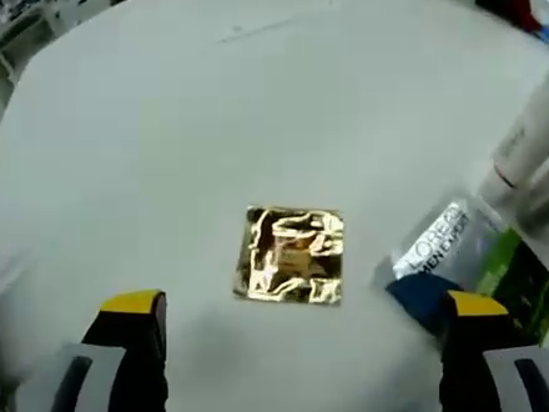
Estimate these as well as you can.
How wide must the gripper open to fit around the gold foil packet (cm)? 6.4
